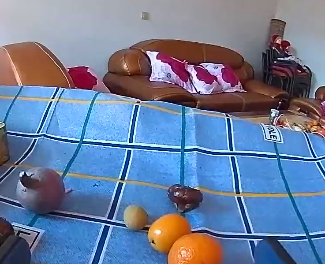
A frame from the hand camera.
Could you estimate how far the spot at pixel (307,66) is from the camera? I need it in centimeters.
365.9 centimeters.
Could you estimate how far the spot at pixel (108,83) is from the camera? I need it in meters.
2.524 meters.
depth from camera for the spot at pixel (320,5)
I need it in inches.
130.4 inches.
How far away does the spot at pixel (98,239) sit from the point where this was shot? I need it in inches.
9.3 inches.
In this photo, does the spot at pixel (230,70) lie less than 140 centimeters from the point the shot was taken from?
No.
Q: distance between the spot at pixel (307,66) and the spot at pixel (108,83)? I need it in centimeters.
301.9 centimeters.
